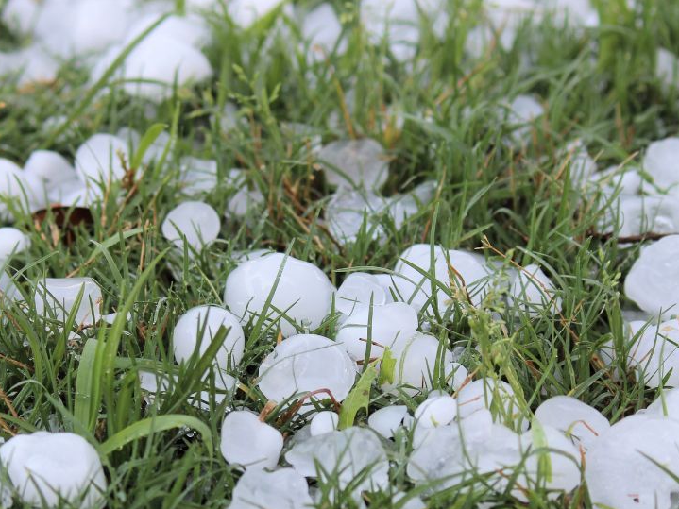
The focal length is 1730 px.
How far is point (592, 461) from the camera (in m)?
0.334
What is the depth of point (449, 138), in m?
0.420
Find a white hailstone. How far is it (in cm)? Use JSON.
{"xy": [647, 466], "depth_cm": 32.9}
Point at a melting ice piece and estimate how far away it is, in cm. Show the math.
Location: (54, 470)
Opposite edges: (0, 451), (105, 490)
Size in pixels = sqrt((105 - 0)**2 + (490 - 451)**2) = 112 px
True size ~ 2.1 cm
Depth = focal length * true size / size in pixels = 1730 * 2.1 / 112 = 32.4 cm
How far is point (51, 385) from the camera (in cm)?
35.6
